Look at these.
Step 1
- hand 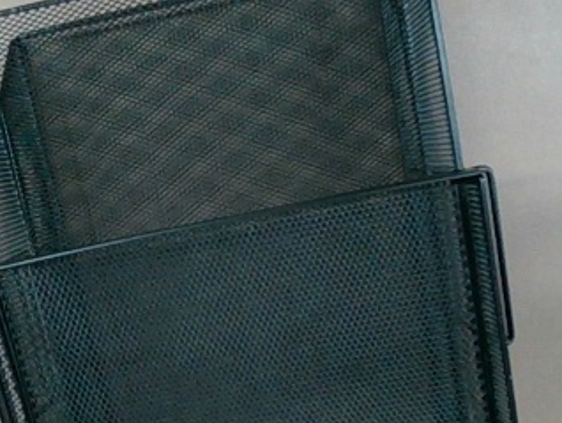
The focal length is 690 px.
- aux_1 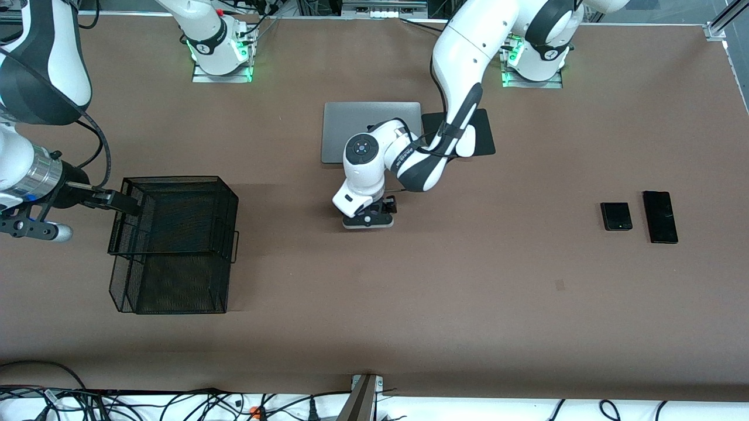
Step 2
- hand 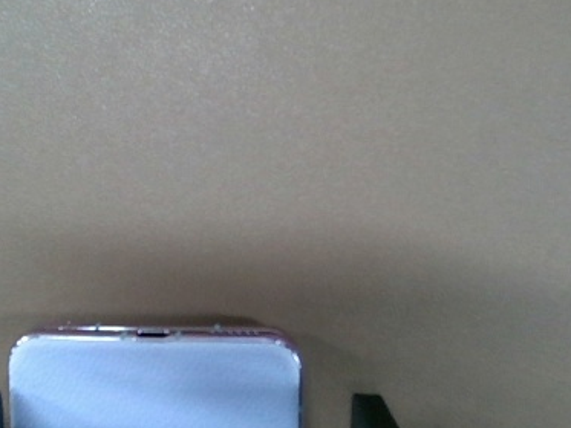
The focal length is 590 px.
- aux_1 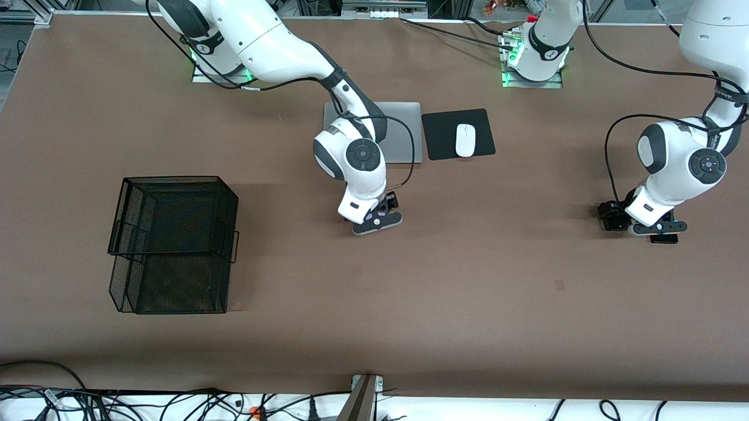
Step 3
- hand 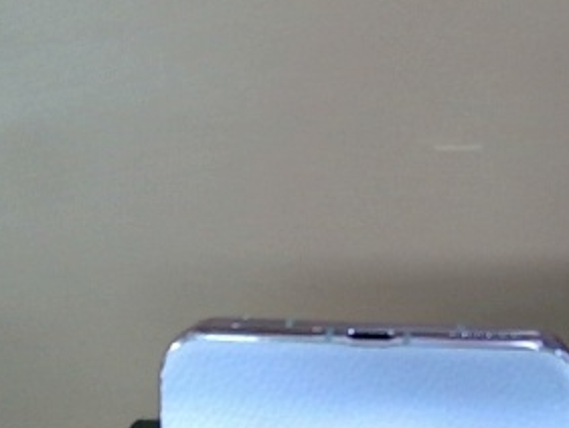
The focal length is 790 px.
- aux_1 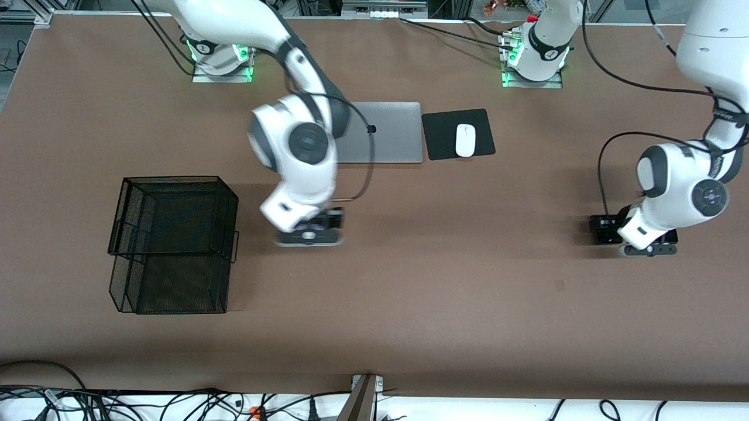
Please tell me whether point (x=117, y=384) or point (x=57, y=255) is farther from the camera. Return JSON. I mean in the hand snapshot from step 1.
{"result": "point (x=117, y=384)"}
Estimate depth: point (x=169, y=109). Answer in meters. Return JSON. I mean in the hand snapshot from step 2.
{"result_m": 0.155}
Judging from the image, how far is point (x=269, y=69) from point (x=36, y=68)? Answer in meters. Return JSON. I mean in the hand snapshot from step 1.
{"result_m": 0.154}
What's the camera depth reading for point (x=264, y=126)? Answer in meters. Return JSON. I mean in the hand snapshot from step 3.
{"result_m": 0.361}
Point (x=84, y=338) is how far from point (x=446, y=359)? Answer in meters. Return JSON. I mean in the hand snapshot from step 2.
{"result_m": 0.097}
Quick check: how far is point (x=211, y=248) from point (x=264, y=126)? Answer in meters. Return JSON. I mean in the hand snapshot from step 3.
{"result_m": 0.059}
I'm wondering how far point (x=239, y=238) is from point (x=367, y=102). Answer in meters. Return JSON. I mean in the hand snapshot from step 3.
{"result_m": 0.085}
